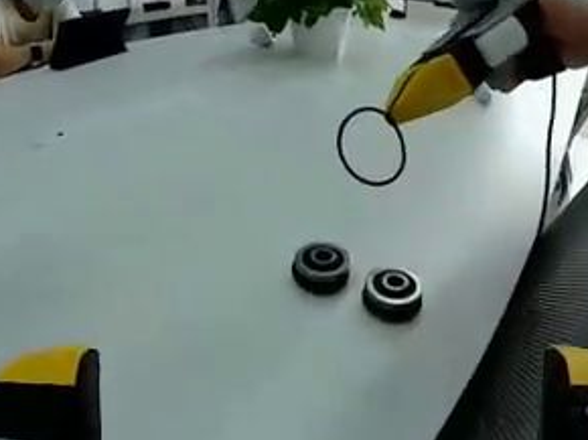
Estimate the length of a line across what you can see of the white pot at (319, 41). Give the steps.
True size: about 12.7 cm
Edges: (292, 36), (345, 36)
Size in the image = 345 - 292 = 53 px
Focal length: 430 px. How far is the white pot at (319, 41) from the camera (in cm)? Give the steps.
Distance from the camera = focal length * true size / size in the image = 430 * 12.7 / 53 = 103.0 cm
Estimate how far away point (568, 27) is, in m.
0.279
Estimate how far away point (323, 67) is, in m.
0.928
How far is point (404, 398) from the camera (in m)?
0.225
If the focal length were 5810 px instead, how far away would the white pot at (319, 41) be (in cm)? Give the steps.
Distance from the camera = focal length * true size / size in the image = 5810 * 12.7 / 53 = 1392.2 cm
